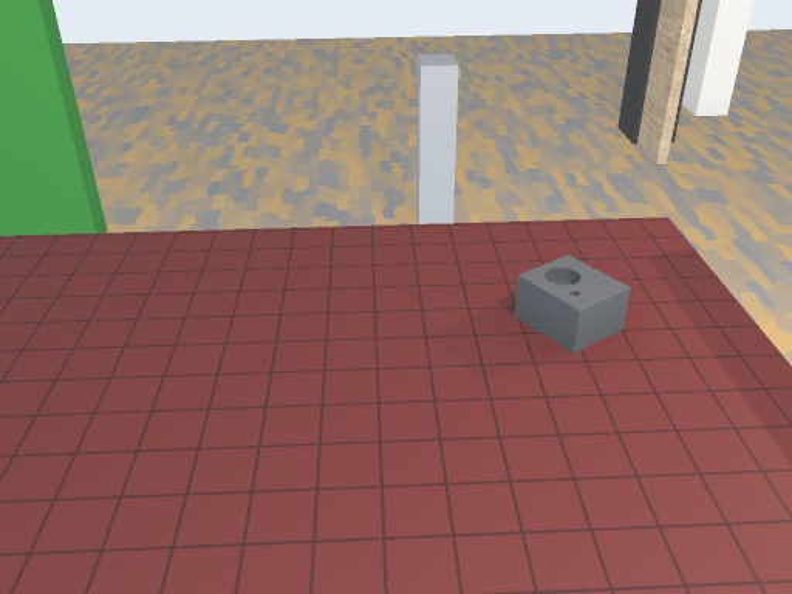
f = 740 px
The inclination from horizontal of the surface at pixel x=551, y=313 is 90 degrees.
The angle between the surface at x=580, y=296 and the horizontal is 3 degrees.
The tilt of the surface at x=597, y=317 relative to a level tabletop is 90 degrees.
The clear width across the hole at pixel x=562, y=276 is 1.3 inches.
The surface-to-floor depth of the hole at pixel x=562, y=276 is 0.5 inches.
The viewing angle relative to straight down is 58 degrees.
